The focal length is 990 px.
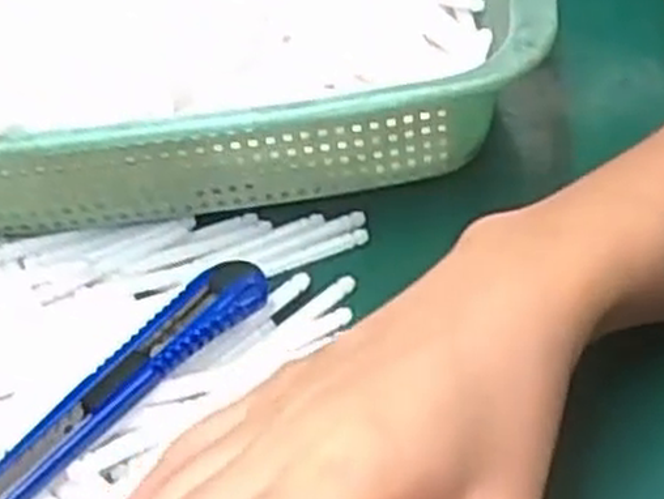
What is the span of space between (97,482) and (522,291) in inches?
5.98

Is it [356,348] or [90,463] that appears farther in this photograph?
[90,463]

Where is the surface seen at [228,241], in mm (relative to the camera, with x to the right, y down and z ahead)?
(-40, -4, 394)

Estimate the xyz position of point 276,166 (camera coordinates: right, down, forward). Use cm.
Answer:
(-2.0, -3.1, 36.9)

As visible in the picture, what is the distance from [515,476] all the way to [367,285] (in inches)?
6.16

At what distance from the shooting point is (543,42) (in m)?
0.333

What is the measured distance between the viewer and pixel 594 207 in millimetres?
301

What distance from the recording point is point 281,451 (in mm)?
242

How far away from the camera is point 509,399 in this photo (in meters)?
0.249

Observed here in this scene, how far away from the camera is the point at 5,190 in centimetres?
36.9

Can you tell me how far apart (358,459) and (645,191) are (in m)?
0.135

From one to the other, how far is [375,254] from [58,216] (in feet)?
0.396

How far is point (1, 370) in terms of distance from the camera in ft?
1.204

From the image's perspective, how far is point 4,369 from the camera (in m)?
0.367

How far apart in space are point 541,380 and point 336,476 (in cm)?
6.1

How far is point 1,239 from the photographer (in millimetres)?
389

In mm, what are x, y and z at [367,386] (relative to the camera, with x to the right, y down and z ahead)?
(9, 33, 248)

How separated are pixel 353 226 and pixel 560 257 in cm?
13.0

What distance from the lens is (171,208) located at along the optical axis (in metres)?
0.387
